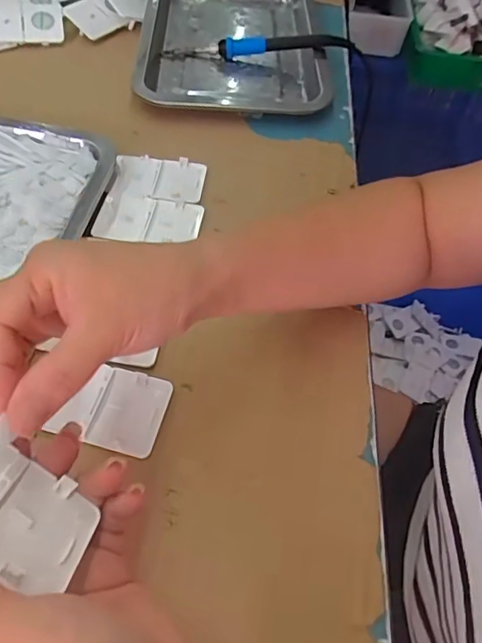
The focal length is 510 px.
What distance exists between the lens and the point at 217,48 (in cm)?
57.0

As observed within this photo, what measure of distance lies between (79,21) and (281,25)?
271mm

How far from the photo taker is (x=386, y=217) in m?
0.351

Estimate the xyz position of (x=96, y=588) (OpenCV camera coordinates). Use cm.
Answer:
(-6.4, 11.7, 22.8)

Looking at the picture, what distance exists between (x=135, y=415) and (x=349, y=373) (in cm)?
14.8

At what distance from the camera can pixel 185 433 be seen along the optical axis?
12.79 inches

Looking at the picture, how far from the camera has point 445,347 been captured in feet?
3.730

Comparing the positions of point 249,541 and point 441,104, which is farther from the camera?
point 441,104

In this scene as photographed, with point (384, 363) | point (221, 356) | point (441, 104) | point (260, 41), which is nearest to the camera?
point (221, 356)

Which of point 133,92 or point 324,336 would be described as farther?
point 133,92

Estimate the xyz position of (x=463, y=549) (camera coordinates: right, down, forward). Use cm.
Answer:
(10.4, 10.6, 24.9)

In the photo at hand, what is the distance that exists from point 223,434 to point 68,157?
28.6 cm

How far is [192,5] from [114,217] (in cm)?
43.4

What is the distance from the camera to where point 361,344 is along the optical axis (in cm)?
36.9

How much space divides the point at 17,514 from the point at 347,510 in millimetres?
183

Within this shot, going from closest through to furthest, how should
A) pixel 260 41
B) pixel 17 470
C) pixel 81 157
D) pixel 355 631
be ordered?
1. pixel 17 470
2. pixel 355 631
3. pixel 81 157
4. pixel 260 41

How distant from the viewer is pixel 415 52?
4.061 ft

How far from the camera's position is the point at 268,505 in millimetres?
307

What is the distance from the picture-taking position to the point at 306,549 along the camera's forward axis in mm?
295

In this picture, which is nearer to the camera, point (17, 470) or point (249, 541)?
point (17, 470)

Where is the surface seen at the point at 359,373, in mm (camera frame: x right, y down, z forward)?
(81, 35, 357)

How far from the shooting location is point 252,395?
13.65 inches

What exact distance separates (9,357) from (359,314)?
251 mm
